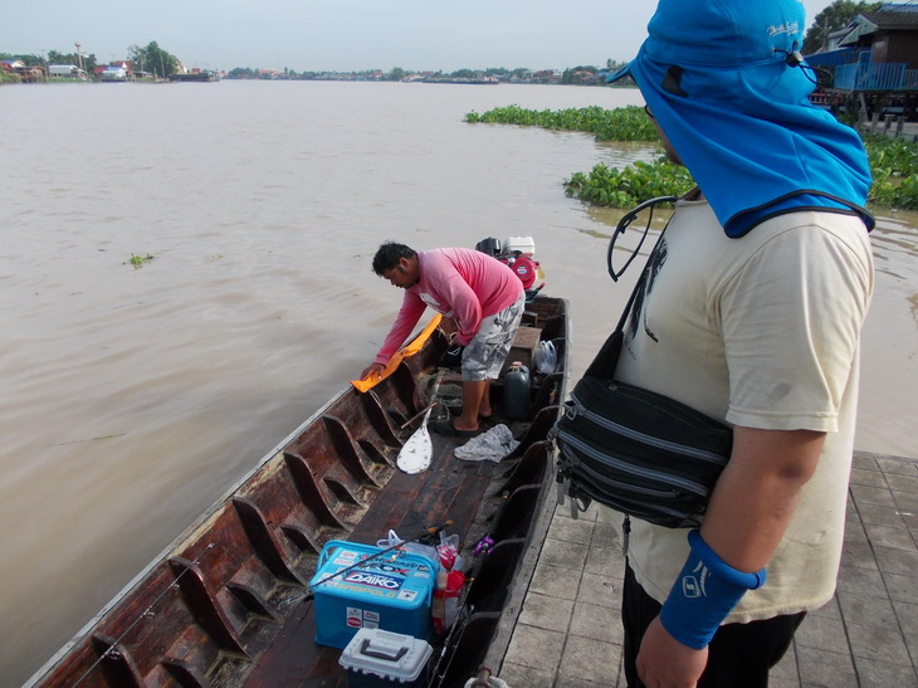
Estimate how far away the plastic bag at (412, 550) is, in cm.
366.2
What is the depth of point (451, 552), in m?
3.494
